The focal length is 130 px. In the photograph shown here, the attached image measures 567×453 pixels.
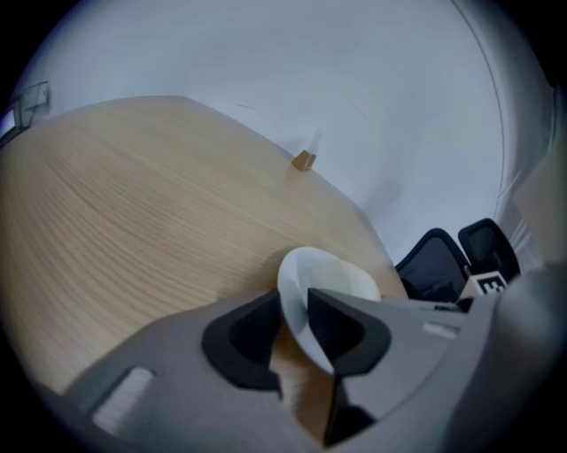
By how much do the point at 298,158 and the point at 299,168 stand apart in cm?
3.1

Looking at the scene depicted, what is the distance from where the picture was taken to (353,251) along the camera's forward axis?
268 mm

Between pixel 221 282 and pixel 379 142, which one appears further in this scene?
pixel 379 142

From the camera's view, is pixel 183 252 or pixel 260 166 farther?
pixel 260 166

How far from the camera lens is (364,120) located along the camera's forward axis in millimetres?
387

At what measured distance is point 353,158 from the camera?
1.591 ft

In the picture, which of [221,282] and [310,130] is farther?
[310,130]

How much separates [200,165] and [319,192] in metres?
0.308

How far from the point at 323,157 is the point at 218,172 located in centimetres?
44.7

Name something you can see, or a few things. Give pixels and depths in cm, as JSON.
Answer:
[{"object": "small brown block", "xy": [303, 161], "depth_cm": 38.8}]

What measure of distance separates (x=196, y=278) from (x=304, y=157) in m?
0.408

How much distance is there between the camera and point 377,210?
2.065ft

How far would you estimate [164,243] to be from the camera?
0.083 m

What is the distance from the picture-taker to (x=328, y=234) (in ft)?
0.818

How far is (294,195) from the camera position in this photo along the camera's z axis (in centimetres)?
27.3

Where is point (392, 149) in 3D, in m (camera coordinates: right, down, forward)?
(0.452, -0.328, 0.438)

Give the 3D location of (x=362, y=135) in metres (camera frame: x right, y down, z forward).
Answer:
(0.299, -0.352, 0.424)

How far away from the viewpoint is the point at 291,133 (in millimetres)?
439
